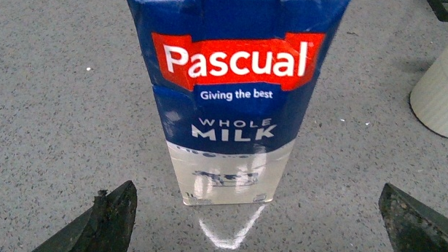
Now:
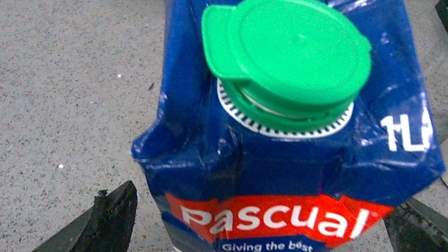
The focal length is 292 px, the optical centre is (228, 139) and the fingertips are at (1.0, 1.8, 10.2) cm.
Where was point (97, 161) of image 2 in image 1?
[98, 118]
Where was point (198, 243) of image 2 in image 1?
[183, 103]
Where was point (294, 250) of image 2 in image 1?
[259, 98]
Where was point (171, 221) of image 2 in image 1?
[161, 83]
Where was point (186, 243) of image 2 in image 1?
[175, 114]
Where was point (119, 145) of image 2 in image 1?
[117, 104]
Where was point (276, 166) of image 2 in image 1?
[232, 6]
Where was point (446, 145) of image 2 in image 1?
[418, 85]
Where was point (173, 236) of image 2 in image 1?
[165, 111]
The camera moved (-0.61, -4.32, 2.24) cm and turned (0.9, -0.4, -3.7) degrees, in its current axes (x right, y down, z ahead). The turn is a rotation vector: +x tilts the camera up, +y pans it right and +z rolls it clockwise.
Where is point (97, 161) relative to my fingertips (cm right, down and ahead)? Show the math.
Match in image 1: (98, 118)
Lens distortion: small
Corrected for the turn = (98, 118) rotated by (-0.9, 0.4, 3.7) degrees = (102, 114)
Parallax in y = 114 − 161 = -47 px
Pixels from centre = 114 − 139 = -25 px
Depth = (focal length × move down − pixels from centre × move ahead) / parallax = (292 × (-4.32) − (-25) × 2.24) / (-47) = (-1261.44 − (-56)) / (-47) = -1205.44 / (-47) = 25.6 cm
Right of the camera = (x − centre x) × depth / focal length = (97 − 228) × 25.6 / 292 = -11.5 cm
Down from the camera = (y − centre y) × depth / focal length = (161 − 139) × 25.6 / 292 = 1.9 cm
Offset = (right, down, depth) − fingertips = (-11.5, 1.9, 25.6) − (1.0, 1.8, 10.2) = (-12.5, 0.1, 15.4) cm
Would the fingertips close on that exact spot? no
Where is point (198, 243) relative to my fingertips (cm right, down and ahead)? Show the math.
Match in image 1: (183, 103)
Lens distortion: small
Corrected for the turn = (183, 103) rotated by (-0.9, 0.4, 3.7) degrees = (187, 105)
Parallax in y = 105 − 243 = -138 px
Pixels from centre = 105 − 139 = -34 px
Depth = (focal length × move down − pixels from centre × move ahead) / parallax = (292 × (-4.32) − (-34) × 2.24) / (-138) = (-1261.44 − (-76.16)) / (-138) = -1185.28 / (-138) = 8.6 cm
Right of the camera = (x − centre x) × depth / focal length = (198 − 228) × 8.6 / 292 = -0.9 cm
Down from the camera = (y − centre y) × depth / focal length = (243 − 139) × 8.6 / 292 = 3.1 cm
Offset = (right, down, depth) − fingertips = (-0.9, 3.1, 8.6) − (1.0, 1.8, 10.2) = (-1.9, 1.3, -1.6) cm
Would the fingertips close on that exact spot? yes
